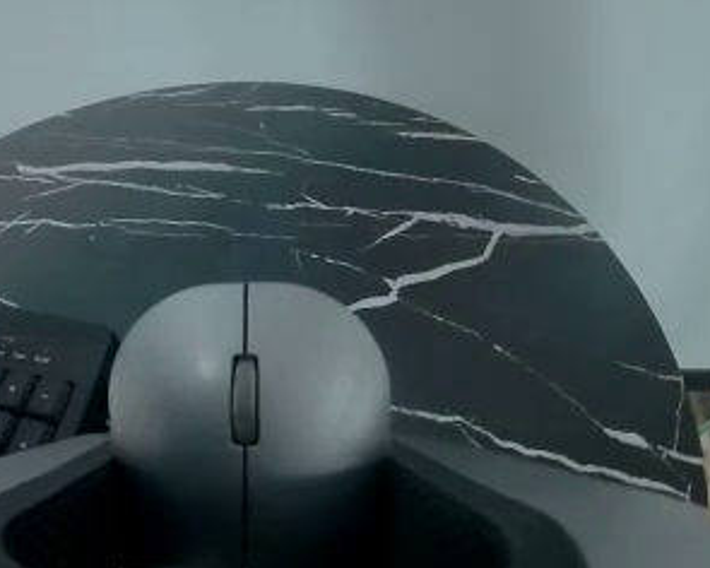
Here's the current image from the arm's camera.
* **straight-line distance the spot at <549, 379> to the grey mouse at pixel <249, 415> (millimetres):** 176
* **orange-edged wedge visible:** No.
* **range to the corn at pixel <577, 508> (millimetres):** Corn not found.
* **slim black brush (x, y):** No slim black brush visible.
